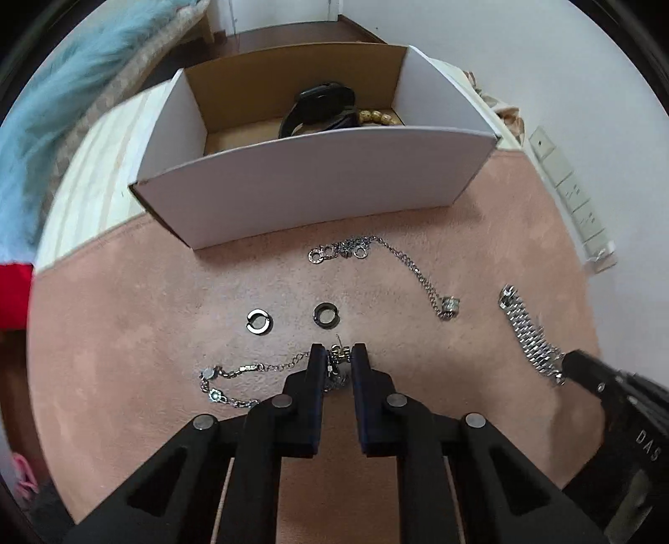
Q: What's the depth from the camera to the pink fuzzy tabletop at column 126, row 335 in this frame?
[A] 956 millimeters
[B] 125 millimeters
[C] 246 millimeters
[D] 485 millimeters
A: [B]
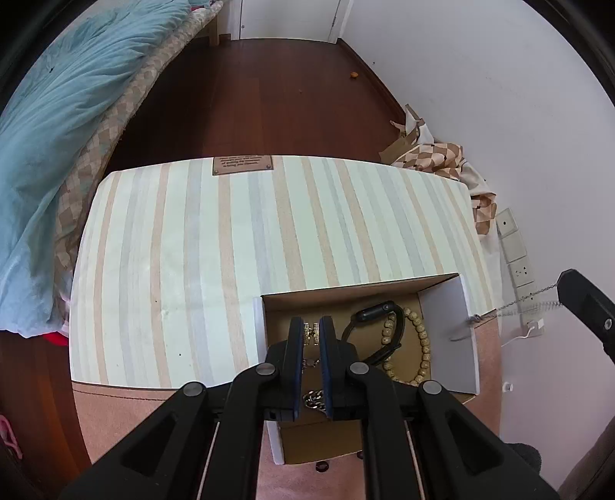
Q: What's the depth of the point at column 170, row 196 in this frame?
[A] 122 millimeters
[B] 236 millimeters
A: [B]
